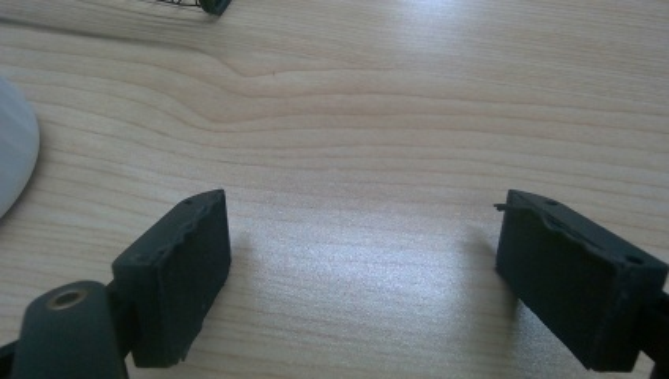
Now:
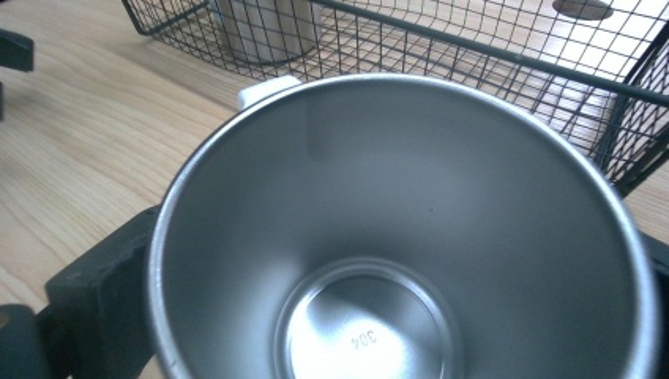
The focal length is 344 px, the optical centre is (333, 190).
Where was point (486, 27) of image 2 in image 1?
out of view
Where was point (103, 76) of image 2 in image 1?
out of view
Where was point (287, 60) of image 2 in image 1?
out of view
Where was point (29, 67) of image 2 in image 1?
out of view
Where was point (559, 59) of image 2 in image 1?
out of view
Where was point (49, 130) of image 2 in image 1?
out of view
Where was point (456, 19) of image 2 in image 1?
out of view
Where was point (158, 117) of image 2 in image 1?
out of view
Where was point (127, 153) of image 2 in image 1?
out of view
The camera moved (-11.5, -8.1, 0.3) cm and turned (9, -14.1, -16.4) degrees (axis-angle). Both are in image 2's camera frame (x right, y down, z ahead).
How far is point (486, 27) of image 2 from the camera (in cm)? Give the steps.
Same point in image 1: out of view, so can't triangulate
Estimated depth: about 30.2 cm
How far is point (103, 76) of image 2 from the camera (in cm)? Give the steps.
Same point in image 1: out of view, so can't triangulate
Estimated depth: about 28.2 cm
